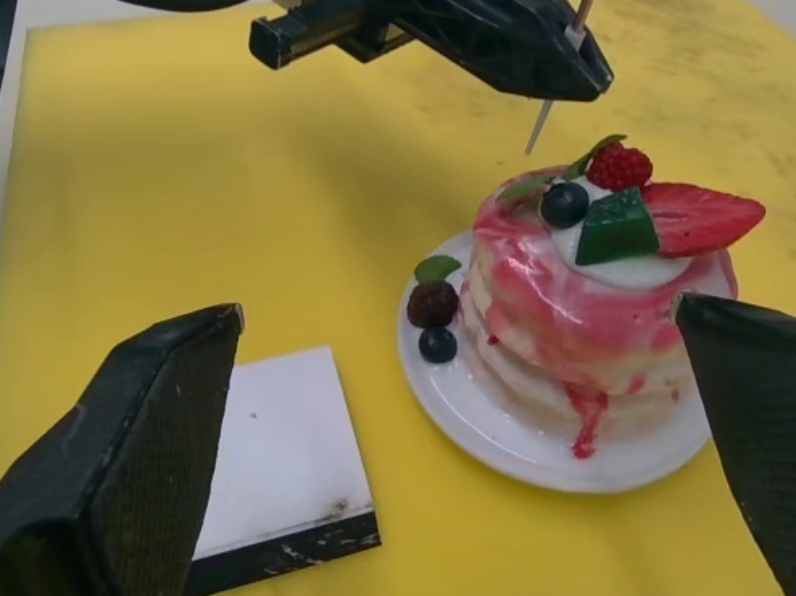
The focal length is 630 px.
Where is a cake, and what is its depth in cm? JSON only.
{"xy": [588, 247], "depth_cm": 17.8}
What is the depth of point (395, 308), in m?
0.256
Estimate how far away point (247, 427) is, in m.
0.210
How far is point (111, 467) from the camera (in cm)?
6.0
